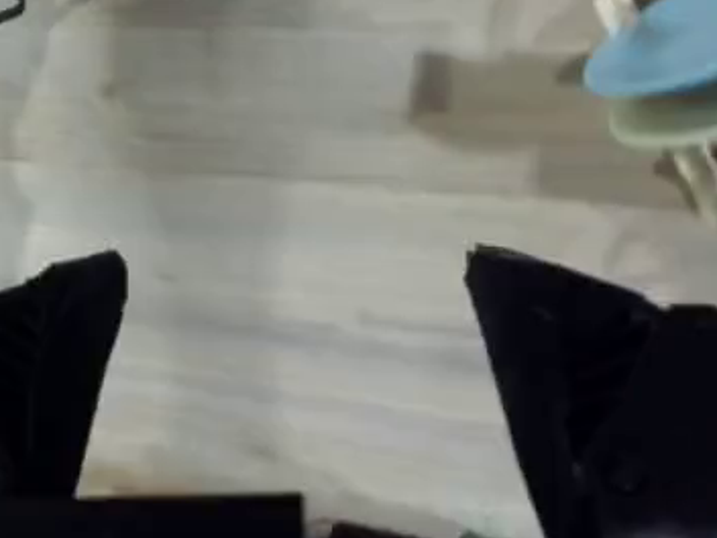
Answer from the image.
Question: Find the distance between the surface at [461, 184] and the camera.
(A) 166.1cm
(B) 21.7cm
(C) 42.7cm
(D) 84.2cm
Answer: C

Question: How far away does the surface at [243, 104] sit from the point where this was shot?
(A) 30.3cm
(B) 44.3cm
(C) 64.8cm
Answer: B

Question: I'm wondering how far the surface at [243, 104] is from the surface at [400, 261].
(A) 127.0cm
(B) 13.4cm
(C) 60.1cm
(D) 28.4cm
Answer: B

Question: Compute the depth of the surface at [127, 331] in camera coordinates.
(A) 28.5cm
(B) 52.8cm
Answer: B

